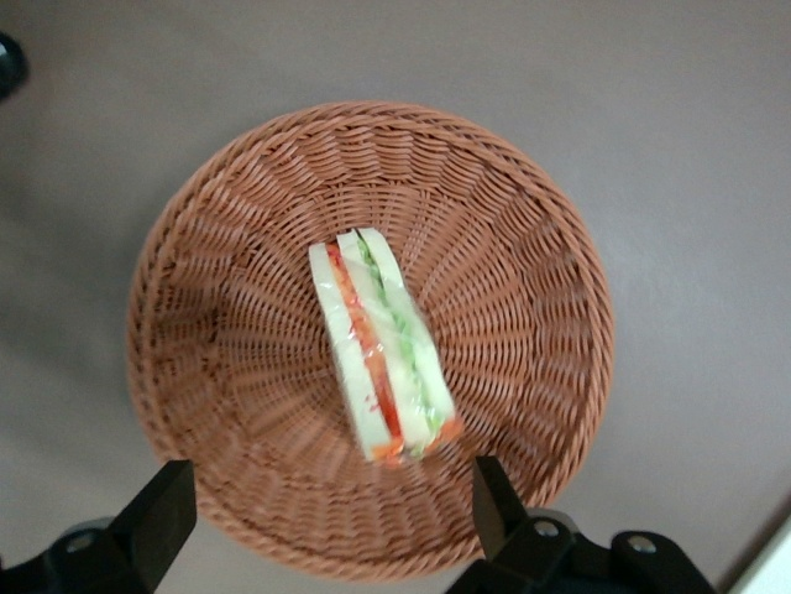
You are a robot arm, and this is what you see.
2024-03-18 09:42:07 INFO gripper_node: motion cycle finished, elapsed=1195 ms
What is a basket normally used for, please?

A basket is normally used for holding or carrying things.

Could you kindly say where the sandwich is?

The sandwich is in the wicker basket.

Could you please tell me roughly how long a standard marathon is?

About 42.2 kilometres

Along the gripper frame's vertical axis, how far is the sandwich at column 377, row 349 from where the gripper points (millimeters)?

up by 17

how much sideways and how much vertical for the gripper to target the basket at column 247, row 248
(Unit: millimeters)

left by 87 / up by 62

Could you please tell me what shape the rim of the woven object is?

The rim is round, close to a circle.

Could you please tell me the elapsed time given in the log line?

1195 ms

